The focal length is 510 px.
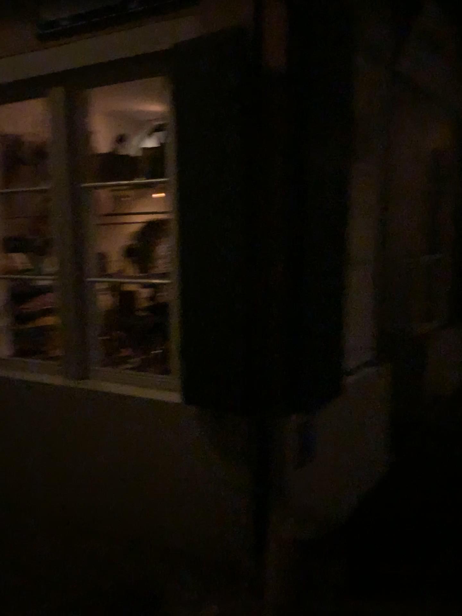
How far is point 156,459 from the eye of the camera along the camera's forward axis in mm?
2480

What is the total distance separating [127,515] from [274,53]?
2.25m

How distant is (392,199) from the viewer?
3564 millimetres

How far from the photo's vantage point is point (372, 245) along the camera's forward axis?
312 centimetres

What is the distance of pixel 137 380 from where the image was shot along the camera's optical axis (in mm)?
2602

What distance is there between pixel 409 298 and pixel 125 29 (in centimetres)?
262

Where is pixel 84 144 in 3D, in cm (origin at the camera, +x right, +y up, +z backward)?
(-73, 79, -259)

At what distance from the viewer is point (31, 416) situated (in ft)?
9.33

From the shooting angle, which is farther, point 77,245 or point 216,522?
point 77,245

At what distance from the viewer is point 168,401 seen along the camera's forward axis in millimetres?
2410

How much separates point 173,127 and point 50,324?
4.99 ft

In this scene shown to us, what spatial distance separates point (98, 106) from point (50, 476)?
288cm

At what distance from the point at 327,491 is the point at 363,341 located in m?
0.93

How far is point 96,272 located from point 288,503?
1.50m

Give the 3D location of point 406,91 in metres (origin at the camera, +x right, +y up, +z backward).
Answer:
(1.14, 1.35, -3.30)

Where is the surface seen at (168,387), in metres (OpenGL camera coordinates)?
(-0.30, -0.42, -2.48)

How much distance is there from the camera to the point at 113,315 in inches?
113

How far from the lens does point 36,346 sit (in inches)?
123

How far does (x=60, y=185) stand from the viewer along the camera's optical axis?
2.62 meters
